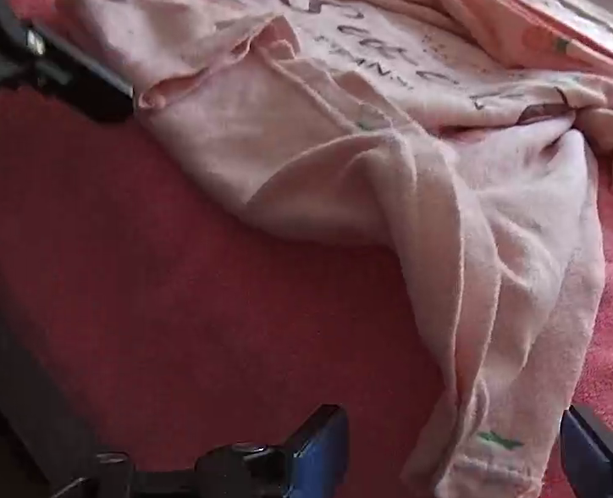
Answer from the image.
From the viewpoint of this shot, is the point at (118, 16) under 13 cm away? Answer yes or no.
no
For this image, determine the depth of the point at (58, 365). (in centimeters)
Its depth is about 24.0 cm.
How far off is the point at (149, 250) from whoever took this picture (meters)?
Roughly 0.231 m from the viewpoint.
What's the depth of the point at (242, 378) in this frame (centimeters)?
20.4 cm, roughly.
